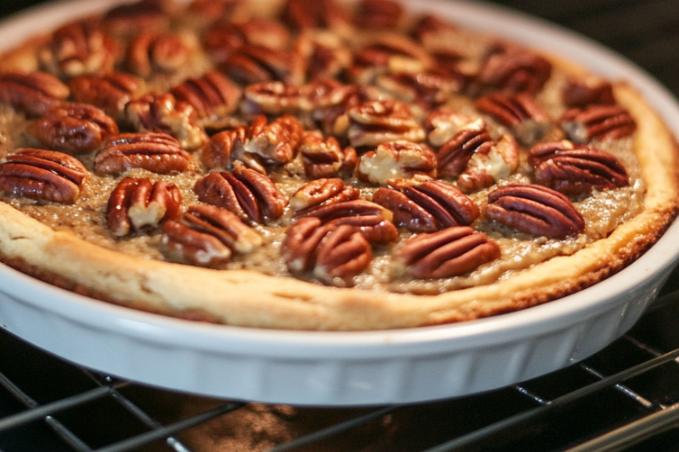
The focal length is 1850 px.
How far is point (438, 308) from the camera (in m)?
0.57
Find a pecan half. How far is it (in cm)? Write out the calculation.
Pixel: (446, 253)
Opposite edges: (396, 259), (499, 247)
Apparent span = sqrt((499 - 396)^2 + (259 - 247)^2) = 104 px
Physical span ≈ 3.3 cm
Depth = focal length * physical span / apparent span = 1850 * 3.3 / 104 = 58.7 cm
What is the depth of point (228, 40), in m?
0.74
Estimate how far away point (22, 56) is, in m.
0.72
